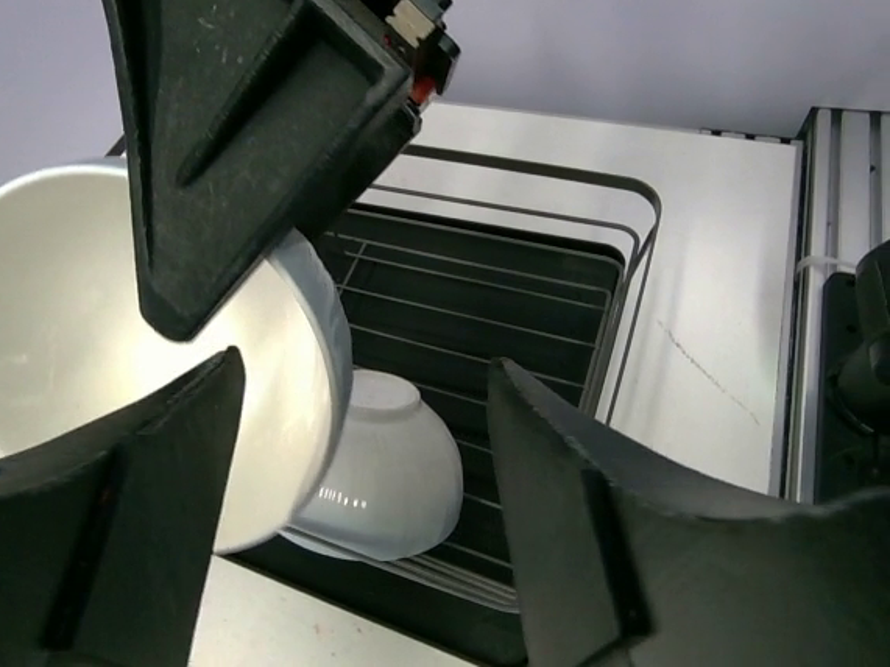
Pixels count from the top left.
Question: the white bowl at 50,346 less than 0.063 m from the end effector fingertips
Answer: no

